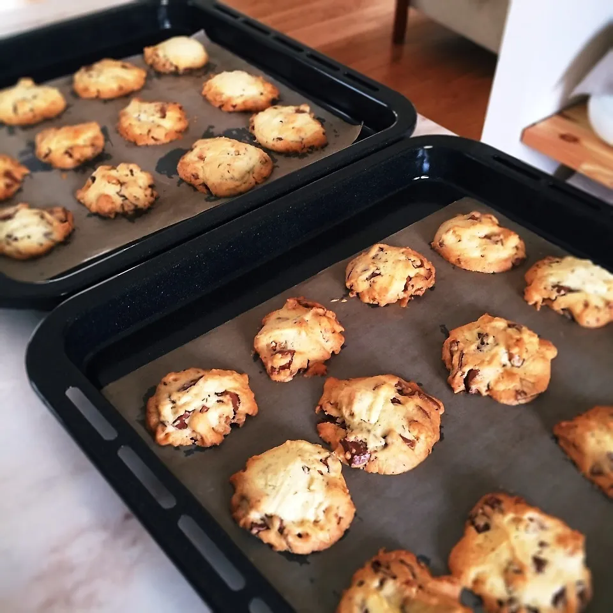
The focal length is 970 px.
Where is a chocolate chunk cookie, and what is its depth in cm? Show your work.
Pixel: (292, 498)
Opposite edges: (230, 480), (352, 514)
Size in pixels = √((352 − 230)² + (514 − 480)²) = 127 px
Real size ≈ 6.1 cm
Depth = focal length × real size / size in pixels = 970 × 6.1 / 127 = 46.6 cm
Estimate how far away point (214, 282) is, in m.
0.56
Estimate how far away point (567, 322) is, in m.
0.55
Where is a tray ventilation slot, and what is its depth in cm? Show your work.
Pixel: (211, 553)
Opposite edges: (180, 517), (241, 589)
Size in pixels = √((241 − 180)² + (589 − 517)²) = 94 px
Real size ≈ 4.3 cm
Depth = focal length × real size / size in pixels = 970 × 4.3 / 94 = 44.4 cm
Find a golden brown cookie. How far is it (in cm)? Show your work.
Pixel: (378, 422)
Opposite edges: (315, 409), (440, 435)
Size in pixels = √((440 − 315)² + (435 − 409)²) = 128 px
Real size ≈ 6.6 cm
Depth = focal length × real size / size in pixels = 970 × 6.6 / 128 = 50.0 cm
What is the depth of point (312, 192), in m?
0.57
